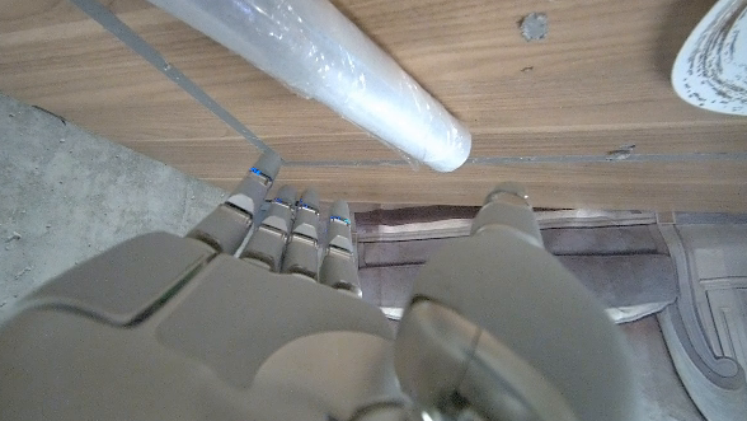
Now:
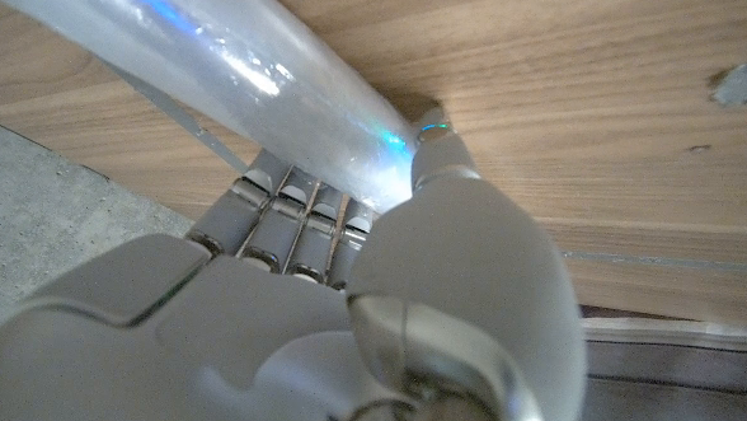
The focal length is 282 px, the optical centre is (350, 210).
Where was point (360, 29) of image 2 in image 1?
out of view
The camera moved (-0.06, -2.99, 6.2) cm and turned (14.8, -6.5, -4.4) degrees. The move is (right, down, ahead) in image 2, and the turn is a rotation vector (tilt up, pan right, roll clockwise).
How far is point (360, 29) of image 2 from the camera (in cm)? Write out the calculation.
In image 1: out of view, so can't triangulate
Depth by eye ≈ 9.1 cm
